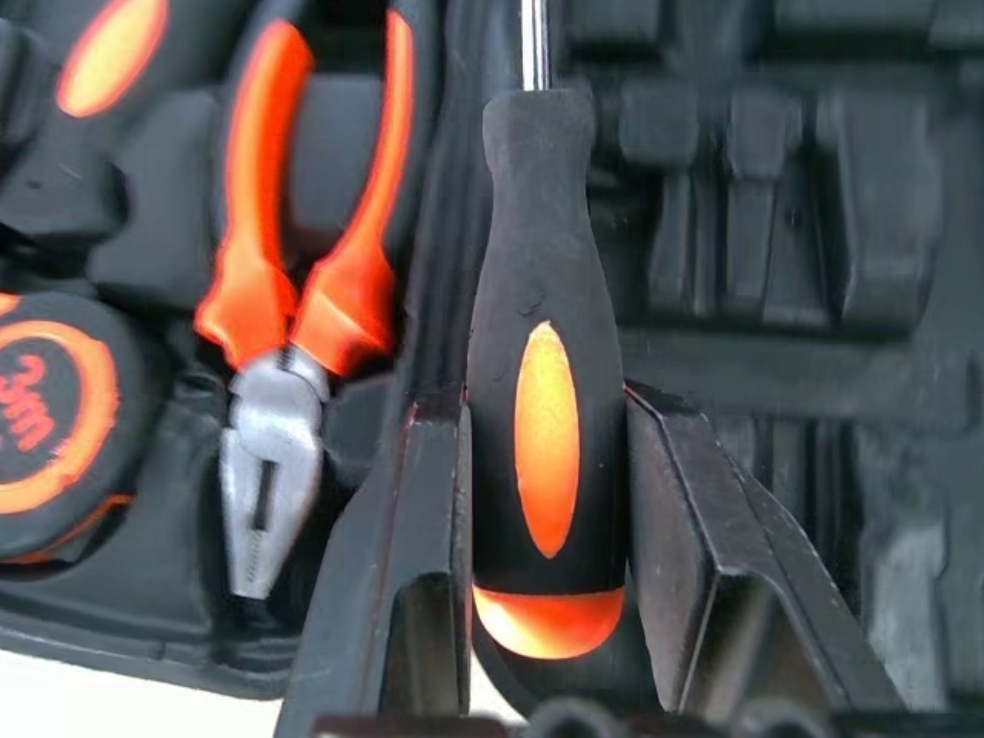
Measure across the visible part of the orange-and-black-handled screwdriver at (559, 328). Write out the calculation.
Physical size ≈ 2.0 cm
Edges: (473, 330), (616, 328)
Size in pixels = √((616 - 473)² + (330 - 328)²) = 143 px
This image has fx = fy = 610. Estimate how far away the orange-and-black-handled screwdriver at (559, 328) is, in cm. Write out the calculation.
Depth = focal length × physical size / size in pixels = 610 × 2.0 / 143 = 8.5 cm
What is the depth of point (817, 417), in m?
0.117
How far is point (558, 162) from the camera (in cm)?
9.3
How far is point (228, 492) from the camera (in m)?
0.112
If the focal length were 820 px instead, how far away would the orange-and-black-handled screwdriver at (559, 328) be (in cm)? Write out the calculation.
Depth = focal length × physical size / size in pixels = 820 × 2.0 / 143 = 11.5 cm
